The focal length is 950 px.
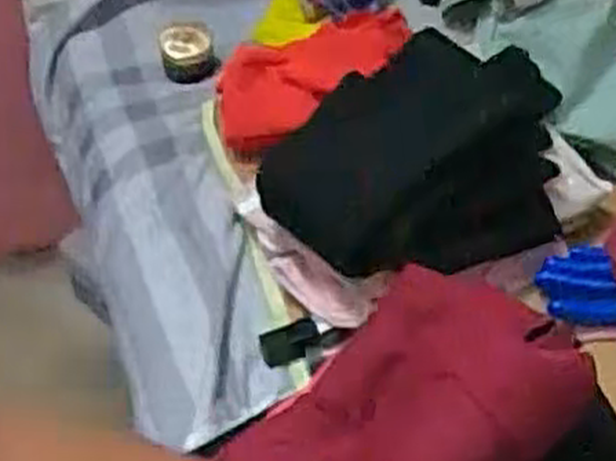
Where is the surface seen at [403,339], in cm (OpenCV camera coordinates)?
(5.8, 6.5, 58.0)

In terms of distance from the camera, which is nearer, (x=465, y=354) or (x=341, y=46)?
(x=465, y=354)

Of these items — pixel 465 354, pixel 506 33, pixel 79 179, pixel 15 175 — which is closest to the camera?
pixel 465 354

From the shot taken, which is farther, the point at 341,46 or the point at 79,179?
the point at 79,179

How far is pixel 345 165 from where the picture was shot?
866 millimetres

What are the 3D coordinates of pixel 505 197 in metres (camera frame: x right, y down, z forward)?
(0.178, -0.030, 0.847)

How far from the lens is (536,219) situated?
2.809 ft

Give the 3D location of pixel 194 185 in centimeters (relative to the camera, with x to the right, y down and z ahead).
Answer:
(-9.9, -4.2, 86.9)

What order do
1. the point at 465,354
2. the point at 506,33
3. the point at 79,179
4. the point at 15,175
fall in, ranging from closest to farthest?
the point at 465,354
the point at 506,33
the point at 79,179
the point at 15,175

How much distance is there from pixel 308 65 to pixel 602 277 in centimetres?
35.6

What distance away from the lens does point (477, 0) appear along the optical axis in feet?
2.915

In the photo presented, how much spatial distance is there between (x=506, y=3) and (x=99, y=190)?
41.6 centimetres

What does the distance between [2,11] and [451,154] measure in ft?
2.440

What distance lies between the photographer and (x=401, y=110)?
0.822m

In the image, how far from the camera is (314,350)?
71.1cm

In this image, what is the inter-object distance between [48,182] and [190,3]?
1.627 ft

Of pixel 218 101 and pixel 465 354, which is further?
pixel 218 101

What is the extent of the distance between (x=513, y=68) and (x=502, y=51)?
2.4 cm

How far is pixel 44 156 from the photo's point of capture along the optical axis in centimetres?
146.4

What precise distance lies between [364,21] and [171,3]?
273 millimetres

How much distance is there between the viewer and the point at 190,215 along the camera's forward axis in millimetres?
834

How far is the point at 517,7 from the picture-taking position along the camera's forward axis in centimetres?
84.7

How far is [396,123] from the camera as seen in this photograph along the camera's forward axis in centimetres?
82.9
